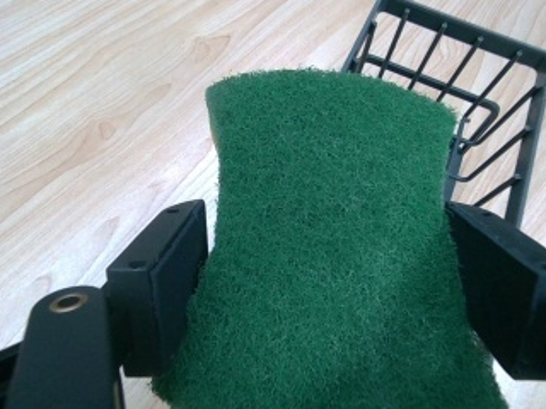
Give the depth of the spot at (226, 268) relative to the camera. Answer in a sentence.
=> It's roughly 7.6 centimetres from the lens.
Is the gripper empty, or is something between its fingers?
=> Something is between its fingers, so it isn't empty.
Now find how far the green scouring sponge at (328, 247) is from the spot at (485, 278). Answer in a sentence.
=> It's about 3.4 centimetres.
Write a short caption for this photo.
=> A green scouring pad between black gripper fingers, above a light wood surface with a dark basket on it.
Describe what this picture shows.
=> A close view from a gripper shows a rough green scouring pad between its two black fingers, with part of a dark slatted basket behind it on a pale wood-grain surface.
